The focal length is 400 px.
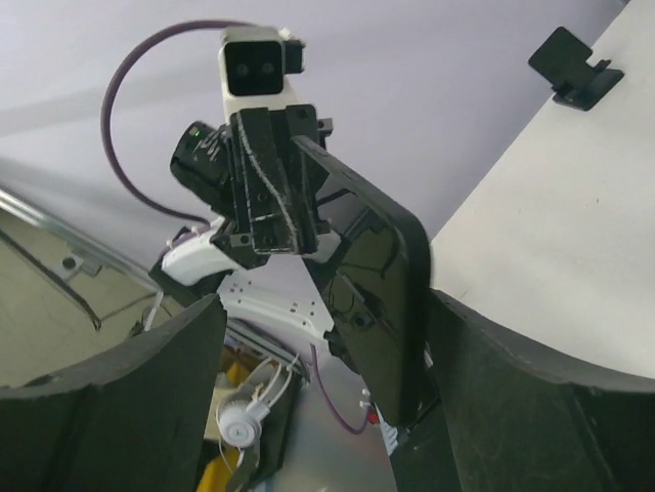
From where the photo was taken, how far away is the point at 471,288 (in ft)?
2.033

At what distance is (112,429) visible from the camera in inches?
2.83

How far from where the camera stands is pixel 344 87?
30.48 inches

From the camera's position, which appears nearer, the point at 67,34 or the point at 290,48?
the point at 290,48

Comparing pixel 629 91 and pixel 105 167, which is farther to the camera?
pixel 105 167

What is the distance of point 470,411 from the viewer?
10.2 cm

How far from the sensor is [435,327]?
0.134 metres

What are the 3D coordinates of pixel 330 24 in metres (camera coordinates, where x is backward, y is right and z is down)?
(-0.734, 0.002, -0.420)

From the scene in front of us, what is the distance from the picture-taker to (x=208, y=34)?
0.704 m

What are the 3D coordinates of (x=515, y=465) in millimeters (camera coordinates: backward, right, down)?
(-78, 37, 42)

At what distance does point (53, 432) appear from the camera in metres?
0.057

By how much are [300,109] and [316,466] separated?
63.8cm

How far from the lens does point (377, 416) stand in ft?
2.058

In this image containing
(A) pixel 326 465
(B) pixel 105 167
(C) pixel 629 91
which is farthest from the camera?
(B) pixel 105 167

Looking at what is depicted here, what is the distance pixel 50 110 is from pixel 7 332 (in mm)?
2343

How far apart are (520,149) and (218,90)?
0.568m

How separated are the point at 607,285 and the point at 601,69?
1.265 feet
